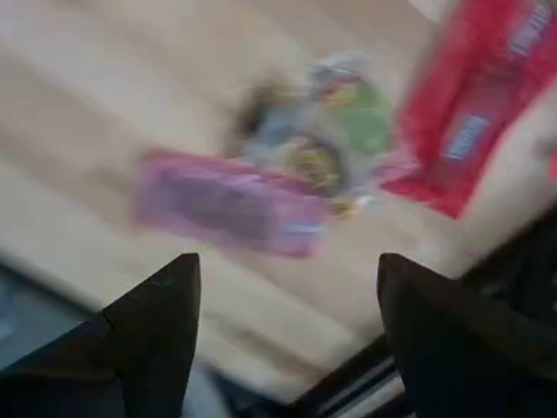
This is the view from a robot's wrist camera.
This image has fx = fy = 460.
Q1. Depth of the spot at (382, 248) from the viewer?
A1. The spot at (382, 248) is at a depth of 28.0 centimetres.

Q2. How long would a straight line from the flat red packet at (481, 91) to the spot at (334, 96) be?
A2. distance from the flat red packet at (481, 91) to the spot at (334, 96) is roughly 7.0 centimetres

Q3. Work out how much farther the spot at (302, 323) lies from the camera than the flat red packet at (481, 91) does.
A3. From the camera, the spot at (302, 323) is more distant than the flat red packet at (481, 91) by 9.7 centimetres.

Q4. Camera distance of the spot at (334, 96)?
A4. The distance from the camera to the spot at (334, 96) comes out to 22.9 centimetres.

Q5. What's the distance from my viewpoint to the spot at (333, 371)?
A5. The spot at (333, 371) is at a depth of 34.6 centimetres.

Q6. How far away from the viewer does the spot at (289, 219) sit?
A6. Seen from the camera, the spot at (289, 219) lies at a depth of 27.2 centimetres.

